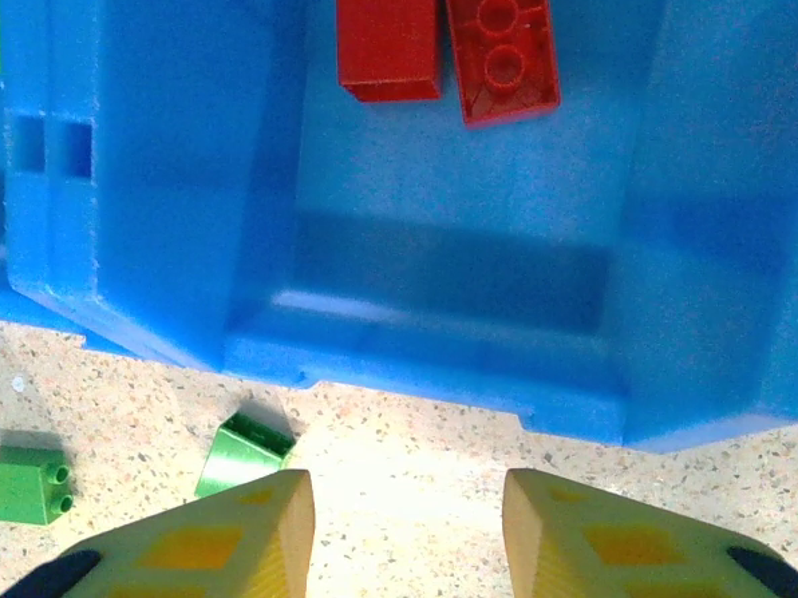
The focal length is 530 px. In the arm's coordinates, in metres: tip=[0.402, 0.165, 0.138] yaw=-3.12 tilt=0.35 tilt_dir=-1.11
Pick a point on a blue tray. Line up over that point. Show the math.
Blue tray: pixel (599, 269)
Where the gripper would land: (441, 381)
Gap right in the image ~ 0.055 m
Gap up in the image ~ 0.030 m
Image right, in the arm's axes = (cos(yaw), sin(yaw)) = (cos(-3.12), sin(-3.12)) = (-1.000, -0.022)
Image up, in the arm's axes = (-sin(yaw), cos(yaw)) = (0.022, -1.000)
Move = gap right * image right + gap up * image up = 0.055 * (-1.000, -0.022) + 0.030 * (0.022, -1.000) = (-0.054, -0.031) m
Goal = tip + move = (0.402, 0.165) + (-0.054, -0.031) = (0.348, 0.134) m
Distance to move = sqrt((-0.054)**2 + (-0.031)**2) = 0.062 m
Lined up before moving (within 0.02 m)? 0.062 >= 0.02, so no
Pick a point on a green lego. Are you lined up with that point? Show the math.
Green lego: pixel (247, 450)
Where the gripper would land: (441, 381)
Gap right in the image ~ -0.087 m
Gap up in the image ~ -0.046 m
Image right, in the arm's axes = (cos(yaw), sin(yaw)) = (cos(-3.12), sin(-3.12)) = (-1.000, -0.022)
Image up, in the arm's axes = (-sin(yaw), cos(yaw)) = (0.022, -1.000)
Move = gap right * image right + gap up * image up = -0.087 * (-1.000, -0.022) + (-0.046) * (0.022, -1.000) = (0.086, 0.048) m
Goal = tip + move = (0.402, 0.165) + (0.086, 0.048) = (0.488, 0.213) m
Distance to move = sqrt(0.086**2 + 0.048**2) = 0.098 m
Lined up (within 0.02 m)? 0.098 >= 0.02, so no
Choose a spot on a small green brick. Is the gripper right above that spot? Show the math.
Small green brick: pixel (20, 482)
Where the gripper would land: (441, 381)
Gap right in the image ~ -0.206 m
Gap up in the image ~ -0.072 m
Image right, in the arm's axes = (cos(yaw), sin(yaw)) = (cos(-3.12), sin(-3.12)) = (-1.000, -0.022)
Image up, in the arm's axes = (-sin(yaw), cos(yaw)) = (0.022, -1.000)
Move = gap right * image right + gap up * image up = -0.206 * (-1.000, -0.022) + (-0.072) * (0.022, -1.000) = (0.204, 0.077) m
Goal = tip + move = (0.402, 0.165) + (0.204, 0.077) = (0.606, 0.242) m
Distance to move = sqrt(0.204**2 + 0.077**2) = 0.218 m
Lined up (within 0.02 m)? 0.218 >= 0.02, so no
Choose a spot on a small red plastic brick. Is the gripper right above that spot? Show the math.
Small red plastic brick: pixel (500, 20)
Where the gripper would land: (441, 381)
Gap right in the image ~ 0.016 m
Gap up in the image ~ 0.114 m
Image right, in the arm's axes = (cos(yaw), sin(yaw)) = (cos(-3.12), sin(-3.12)) = (-1.000, -0.022)
Image up, in the arm's axes = (-sin(yaw), cos(yaw)) = (0.022, -1.000)
Move = gap right * image right + gap up * image up = 0.016 * (-1.000, -0.022) + 0.114 * (0.022, -1.000) = (-0.013, -0.114) m
Goal = tip + move = (0.402, 0.165) + (-0.013, -0.114) = (0.389, 0.051) m
Distance to move = sqrt((-0.013)**2 + (-0.114)**2) = 0.115 m
Lined up (within 0.02 m)? 0.115 >= 0.02, so no
